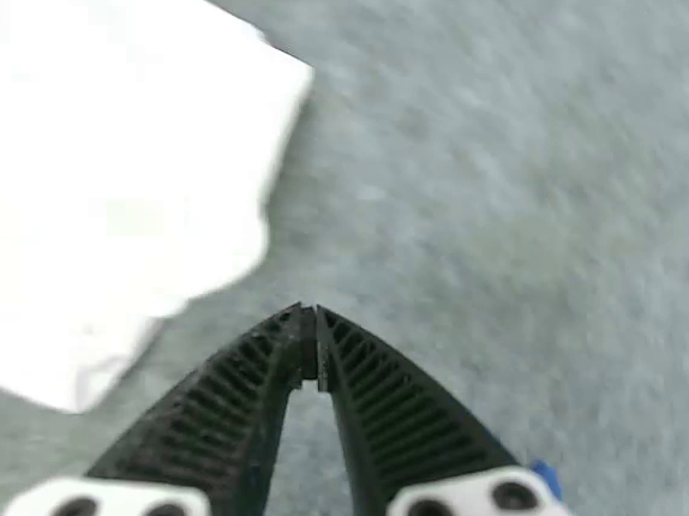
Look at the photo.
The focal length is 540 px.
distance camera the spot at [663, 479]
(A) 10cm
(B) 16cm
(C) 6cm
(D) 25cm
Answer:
D
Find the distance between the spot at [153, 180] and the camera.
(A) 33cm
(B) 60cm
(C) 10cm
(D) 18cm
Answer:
D
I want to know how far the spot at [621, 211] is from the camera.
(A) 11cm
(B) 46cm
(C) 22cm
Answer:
C
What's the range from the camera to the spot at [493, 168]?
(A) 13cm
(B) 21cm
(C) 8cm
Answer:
B
